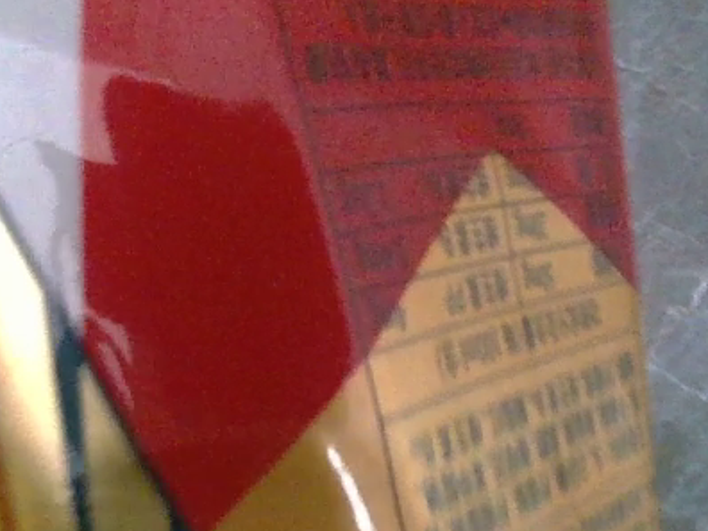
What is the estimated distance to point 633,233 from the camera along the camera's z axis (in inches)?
4.20

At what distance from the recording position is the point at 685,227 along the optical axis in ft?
0.353

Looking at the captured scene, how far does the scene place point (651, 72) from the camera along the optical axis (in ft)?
0.355

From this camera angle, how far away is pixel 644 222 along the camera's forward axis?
10.8 centimetres

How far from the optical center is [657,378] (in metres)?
0.107

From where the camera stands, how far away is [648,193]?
108mm
